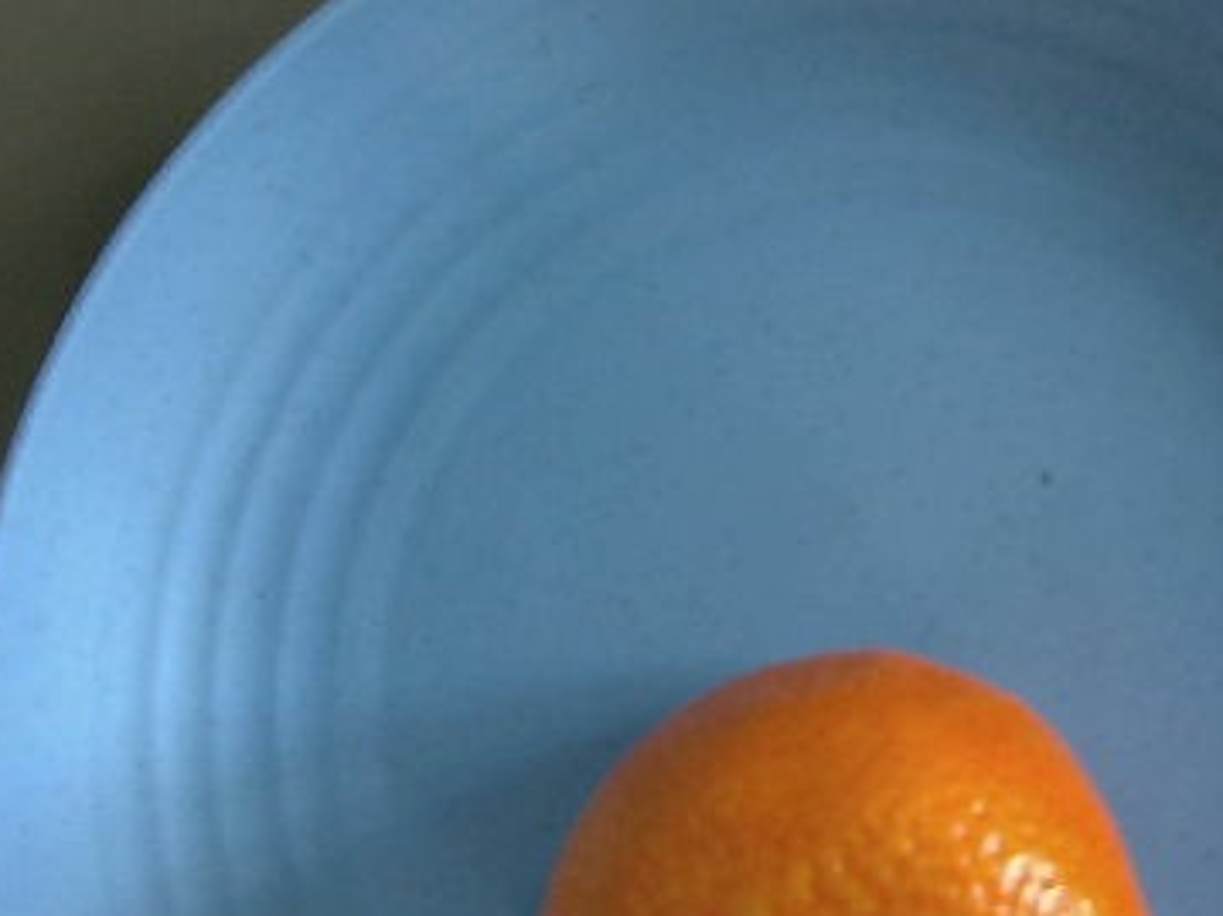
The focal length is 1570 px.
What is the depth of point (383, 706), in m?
0.215
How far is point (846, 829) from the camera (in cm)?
16.4
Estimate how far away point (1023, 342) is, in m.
0.215
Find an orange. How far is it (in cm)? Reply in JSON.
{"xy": [849, 873], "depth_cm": 16.2}
